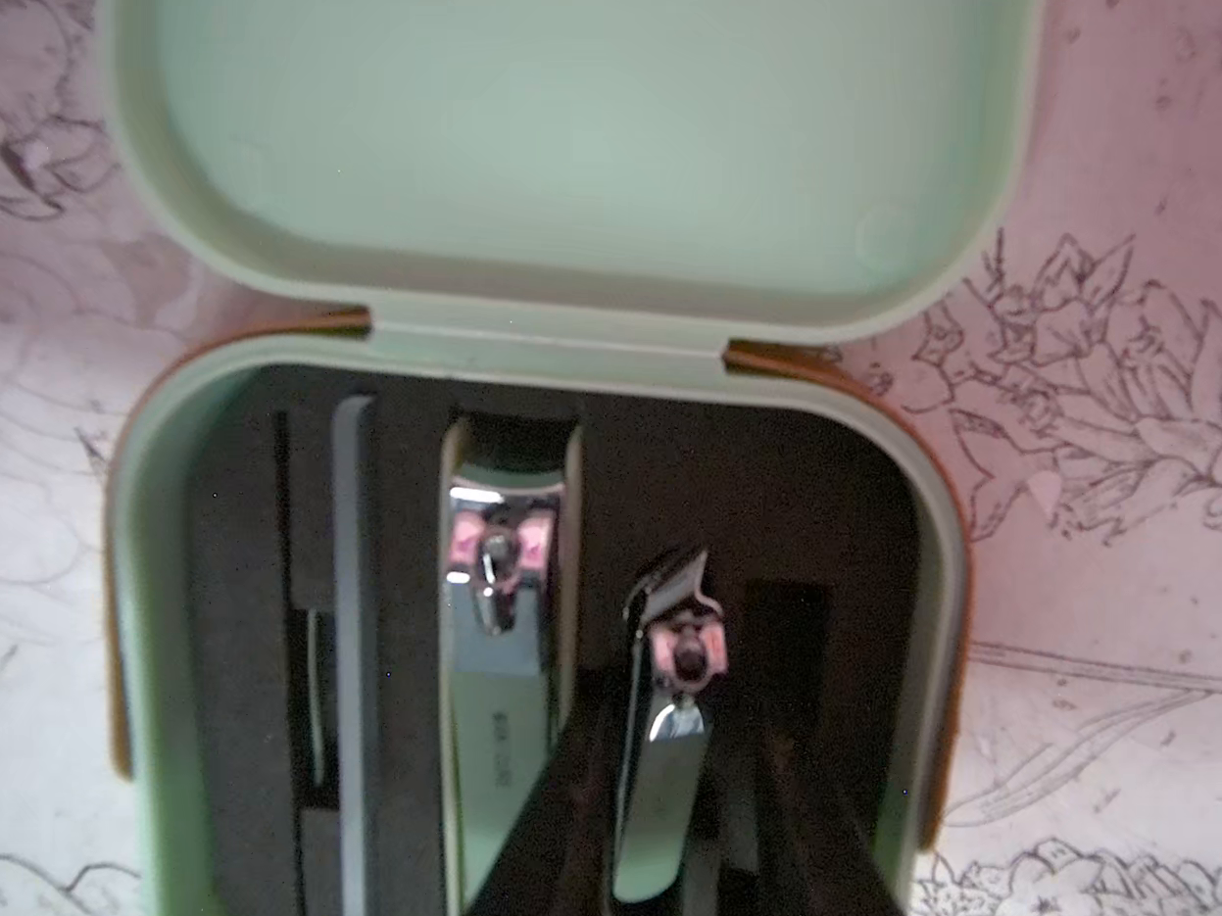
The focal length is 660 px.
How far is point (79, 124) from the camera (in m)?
0.092
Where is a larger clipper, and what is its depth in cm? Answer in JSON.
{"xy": [505, 651], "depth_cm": 9.4}
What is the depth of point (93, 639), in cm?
10.7
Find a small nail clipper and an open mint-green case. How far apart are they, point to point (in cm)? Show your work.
Small nail clipper: pixel (664, 764), depth ≈ 9.7 cm
Open mint-green case: pixel (145, 601), depth ≈ 9.4 cm
Gap across the image ≈ 7.7 cm
Depth gap = 9.7 − 9.4 = 0.3 cm
Distance = √(gap across the image² + depth gap²) = √(7.7² + 0.3²) = 7.7 cm
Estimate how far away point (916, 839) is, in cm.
10.3
